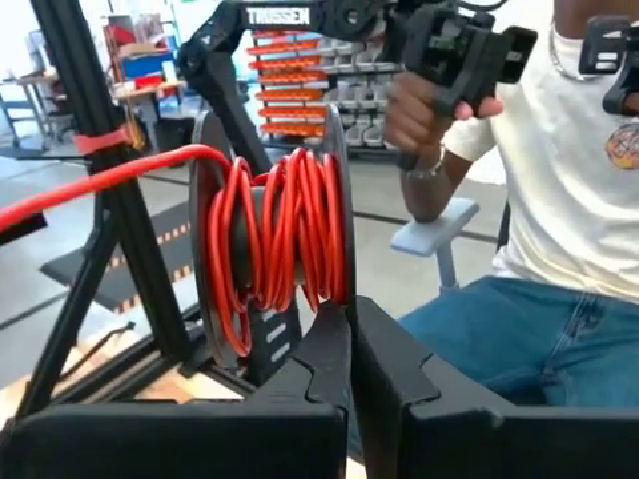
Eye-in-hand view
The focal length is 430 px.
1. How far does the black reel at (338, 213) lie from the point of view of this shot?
0.11 m
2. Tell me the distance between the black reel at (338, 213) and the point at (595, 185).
0.72 m
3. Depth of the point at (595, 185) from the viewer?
0.68 m
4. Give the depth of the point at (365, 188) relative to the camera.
3.30 m
